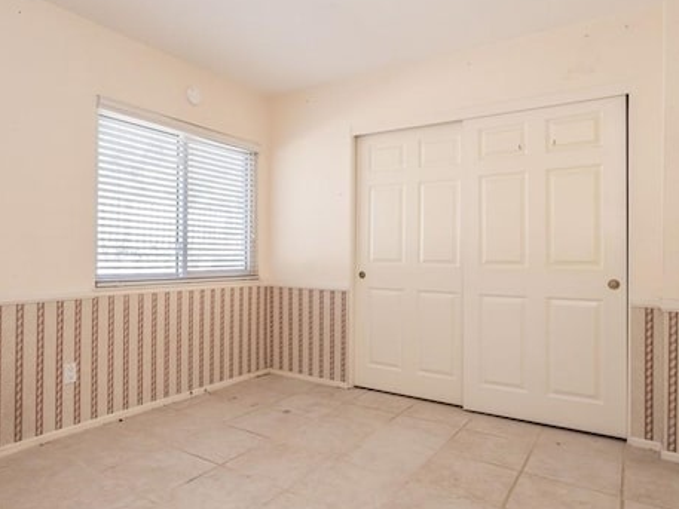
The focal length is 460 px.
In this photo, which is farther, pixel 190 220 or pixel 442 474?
pixel 190 220

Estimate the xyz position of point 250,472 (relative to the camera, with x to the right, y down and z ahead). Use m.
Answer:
(-0.46, 1.12, 2.33)

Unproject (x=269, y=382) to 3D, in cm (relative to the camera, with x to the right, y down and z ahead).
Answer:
(-63, 113, 406)

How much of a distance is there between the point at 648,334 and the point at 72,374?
3.52 m

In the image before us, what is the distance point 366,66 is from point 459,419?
274cm

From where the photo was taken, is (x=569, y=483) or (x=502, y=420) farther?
(x=502, y=420)

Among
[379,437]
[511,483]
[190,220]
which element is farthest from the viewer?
[190,220]

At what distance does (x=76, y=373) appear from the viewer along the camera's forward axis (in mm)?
2819

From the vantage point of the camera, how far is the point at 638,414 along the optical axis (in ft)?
9.49

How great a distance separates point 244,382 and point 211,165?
1.91 m

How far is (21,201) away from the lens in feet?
8.39

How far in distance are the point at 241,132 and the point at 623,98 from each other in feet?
9.35

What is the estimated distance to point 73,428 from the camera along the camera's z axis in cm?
278

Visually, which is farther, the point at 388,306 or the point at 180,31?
the point at 388,306

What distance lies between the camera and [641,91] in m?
2.92

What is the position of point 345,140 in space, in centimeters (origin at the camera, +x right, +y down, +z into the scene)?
(4, -97, 397)

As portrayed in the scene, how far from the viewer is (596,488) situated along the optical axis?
230cm

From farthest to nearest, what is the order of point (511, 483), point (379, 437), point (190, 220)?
point (190, 220)
point (379, 437)
point (511, 483)

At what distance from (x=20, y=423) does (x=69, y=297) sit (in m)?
0.76

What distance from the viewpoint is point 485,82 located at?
11.1ft

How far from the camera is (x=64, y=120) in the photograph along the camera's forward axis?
109 inches

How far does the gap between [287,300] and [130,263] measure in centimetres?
151

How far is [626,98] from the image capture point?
9.76ft
